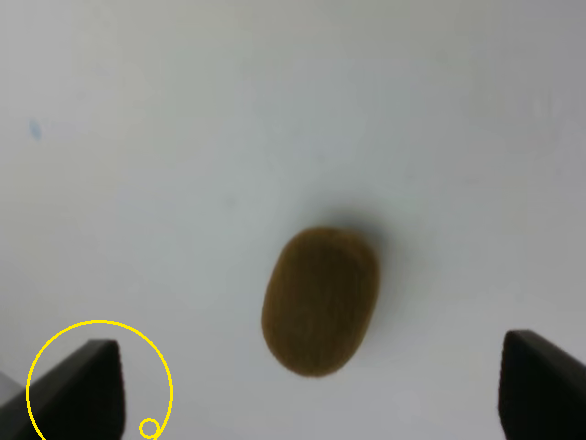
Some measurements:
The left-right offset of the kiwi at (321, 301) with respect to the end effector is 0.9 cm right.
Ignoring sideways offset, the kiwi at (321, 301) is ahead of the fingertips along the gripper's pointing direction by 11.7 cm.
